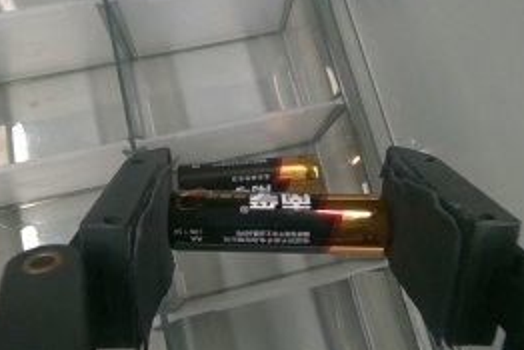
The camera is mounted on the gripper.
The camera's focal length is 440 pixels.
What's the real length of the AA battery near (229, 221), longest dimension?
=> 0.042 m
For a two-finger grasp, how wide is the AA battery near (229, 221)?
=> 0.011 m
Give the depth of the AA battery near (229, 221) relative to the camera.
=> 0.083 m
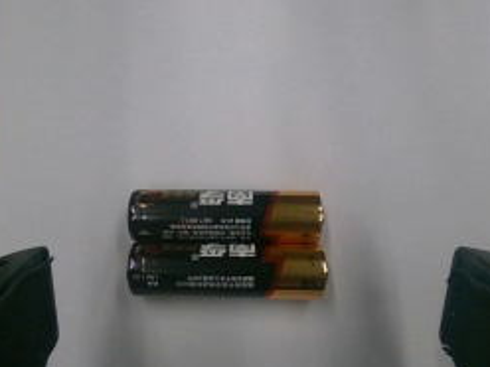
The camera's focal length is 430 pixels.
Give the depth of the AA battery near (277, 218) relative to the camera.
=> 0.108 m
